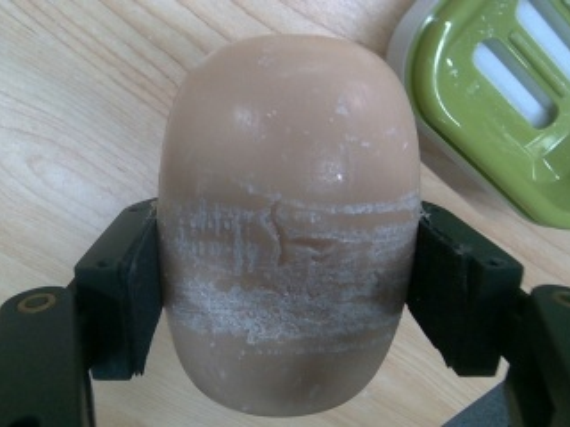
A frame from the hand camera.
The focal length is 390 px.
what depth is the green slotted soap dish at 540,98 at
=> 14.0 centimeters from the camera.
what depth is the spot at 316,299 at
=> 7.0 centimeters from the camera.
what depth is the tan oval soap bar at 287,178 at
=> 6.3 centimeters from the camera.
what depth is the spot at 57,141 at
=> 14.2 centimeters from the camera.
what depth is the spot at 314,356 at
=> 7.4 centimeters from the camera.
